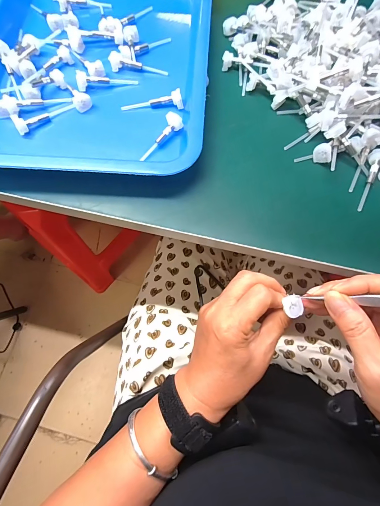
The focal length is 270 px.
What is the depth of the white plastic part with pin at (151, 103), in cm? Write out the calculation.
Edges: (122, 111), (180, 91)
Real size ~ 6.8 cm
Apparent size = sqrt((180 - 122)**2 + (111 - 91)**2) = 61 px
Depth = focal length * real size / apparent size = 270 * 6.8 / 61 = 30.1 cm
